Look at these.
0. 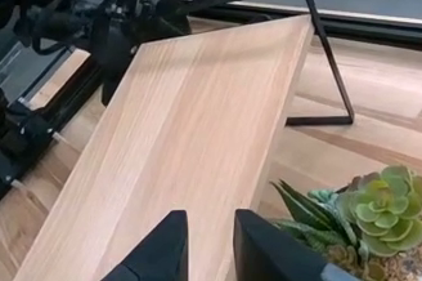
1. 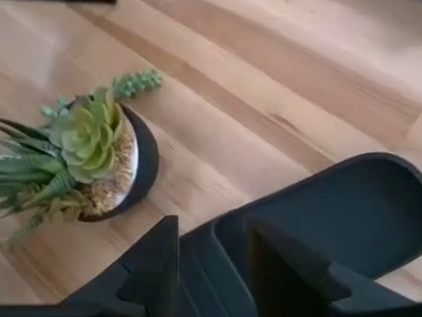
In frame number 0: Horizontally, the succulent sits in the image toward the right.
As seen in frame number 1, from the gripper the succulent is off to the left.
